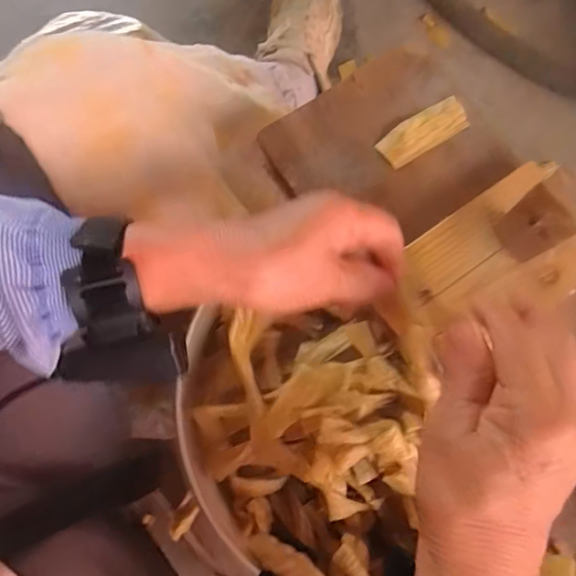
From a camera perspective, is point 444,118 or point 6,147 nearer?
point 6,147

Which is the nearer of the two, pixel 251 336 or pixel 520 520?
pixel 520 520

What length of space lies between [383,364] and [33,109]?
11.25 inches

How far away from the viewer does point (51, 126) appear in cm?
32.8

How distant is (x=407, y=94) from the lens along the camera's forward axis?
0.435m

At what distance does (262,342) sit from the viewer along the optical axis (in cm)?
42.8

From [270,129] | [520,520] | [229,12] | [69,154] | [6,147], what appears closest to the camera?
[520,520]

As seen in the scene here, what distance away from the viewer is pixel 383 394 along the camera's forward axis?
394mm

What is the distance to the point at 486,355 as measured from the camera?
0.254 m

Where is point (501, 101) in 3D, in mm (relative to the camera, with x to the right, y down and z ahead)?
(317, -276, 791)

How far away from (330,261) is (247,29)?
0.674 meters

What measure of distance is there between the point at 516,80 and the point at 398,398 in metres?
0.637

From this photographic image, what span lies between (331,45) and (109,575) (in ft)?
2.230

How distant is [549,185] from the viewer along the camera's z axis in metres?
0.280

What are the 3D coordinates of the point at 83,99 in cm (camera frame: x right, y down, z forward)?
(-12.8, -11.8, 33.3)

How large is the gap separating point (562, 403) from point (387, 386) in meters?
0.170

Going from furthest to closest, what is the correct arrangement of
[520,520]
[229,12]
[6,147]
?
[229,12]
[6,147]
[520,520]

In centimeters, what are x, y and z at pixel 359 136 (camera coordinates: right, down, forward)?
(5.7, -12.1, 42.5)

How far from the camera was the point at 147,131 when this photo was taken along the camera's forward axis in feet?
1.202

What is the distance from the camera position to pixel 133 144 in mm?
361

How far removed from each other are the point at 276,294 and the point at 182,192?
0.163 m

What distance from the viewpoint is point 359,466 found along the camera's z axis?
40.9cm

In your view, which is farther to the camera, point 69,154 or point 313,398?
point 313,398
